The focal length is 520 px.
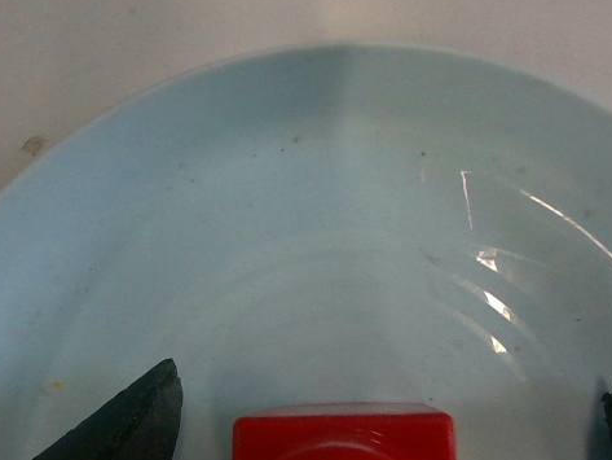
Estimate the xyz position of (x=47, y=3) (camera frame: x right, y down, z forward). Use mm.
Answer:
(-75, -66, 161)

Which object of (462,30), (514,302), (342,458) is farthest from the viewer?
(462,30)

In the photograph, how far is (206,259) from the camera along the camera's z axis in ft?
0.396

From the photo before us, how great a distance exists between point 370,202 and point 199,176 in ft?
0.134

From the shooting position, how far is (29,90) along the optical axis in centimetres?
15.0

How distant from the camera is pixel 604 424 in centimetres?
9.7

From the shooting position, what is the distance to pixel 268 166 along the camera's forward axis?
0.125 meters

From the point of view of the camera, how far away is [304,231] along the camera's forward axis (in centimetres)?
12.0

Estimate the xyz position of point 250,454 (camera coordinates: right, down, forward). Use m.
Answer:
(-0.009, 0.038, 0.087)

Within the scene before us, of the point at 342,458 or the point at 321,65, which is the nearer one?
the point at 342,458

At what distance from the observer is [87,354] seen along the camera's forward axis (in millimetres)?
117

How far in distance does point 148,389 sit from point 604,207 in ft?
0.320

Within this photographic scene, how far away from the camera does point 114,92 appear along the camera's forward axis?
146mm

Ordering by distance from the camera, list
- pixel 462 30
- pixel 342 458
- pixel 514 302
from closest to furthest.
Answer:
1. pixel 342 458
2. pixel 514 302
3. pixel 462 30

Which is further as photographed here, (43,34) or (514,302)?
(43,34)

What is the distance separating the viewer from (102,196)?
123 millimetres

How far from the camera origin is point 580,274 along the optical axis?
4.18 inches

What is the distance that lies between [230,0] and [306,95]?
0.050 meters

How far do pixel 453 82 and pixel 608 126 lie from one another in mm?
34

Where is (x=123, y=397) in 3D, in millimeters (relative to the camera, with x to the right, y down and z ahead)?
(-30, 27, 85)

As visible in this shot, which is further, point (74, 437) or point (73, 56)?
point (73, 56)

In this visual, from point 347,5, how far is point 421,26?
0.022m

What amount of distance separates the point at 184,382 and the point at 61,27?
0.360ft
